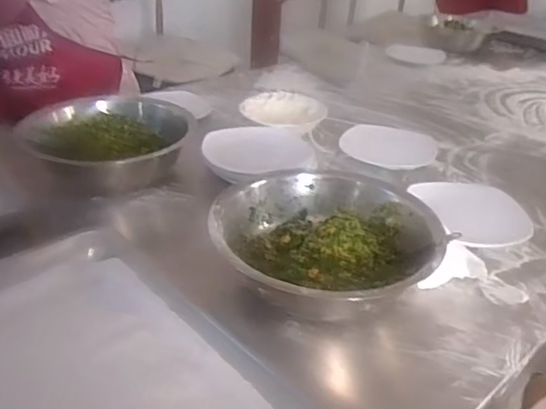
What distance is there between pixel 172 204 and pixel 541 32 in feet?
4.931

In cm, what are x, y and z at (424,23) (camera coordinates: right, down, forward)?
(53.1, -63.7, 188.6)

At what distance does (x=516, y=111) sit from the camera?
1.328 meters

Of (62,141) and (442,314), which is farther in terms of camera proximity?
(62,141)

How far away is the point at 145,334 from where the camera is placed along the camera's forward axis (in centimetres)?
57.7

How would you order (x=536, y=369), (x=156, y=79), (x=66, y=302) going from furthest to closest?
(x=156, y=79)
(x=536, y=369)
(x=66, y=302)

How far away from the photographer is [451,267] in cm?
72.5

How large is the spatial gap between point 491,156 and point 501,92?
17.52 inches

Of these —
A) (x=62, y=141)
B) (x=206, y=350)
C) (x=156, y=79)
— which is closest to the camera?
(x=206, y=350)

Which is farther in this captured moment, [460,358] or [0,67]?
[0,67]

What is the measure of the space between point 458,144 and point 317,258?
596 mm

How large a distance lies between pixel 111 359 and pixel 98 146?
452 mm

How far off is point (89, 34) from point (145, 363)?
1044mm

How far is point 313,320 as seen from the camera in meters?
0.616

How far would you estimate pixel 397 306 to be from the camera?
25.35 inches

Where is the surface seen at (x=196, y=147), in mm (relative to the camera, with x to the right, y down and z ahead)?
(-133, -100, 935)

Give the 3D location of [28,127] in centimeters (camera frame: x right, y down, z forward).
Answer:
(-40.1, -12.6, 87.7)

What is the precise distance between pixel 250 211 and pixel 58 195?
29.3 centimetres

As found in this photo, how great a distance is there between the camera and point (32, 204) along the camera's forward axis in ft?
2.590

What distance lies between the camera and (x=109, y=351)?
0.566 m

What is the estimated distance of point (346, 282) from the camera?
0.629m

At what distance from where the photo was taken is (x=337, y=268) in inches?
25.20

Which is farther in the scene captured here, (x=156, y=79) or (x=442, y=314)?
(x=156, y=79)
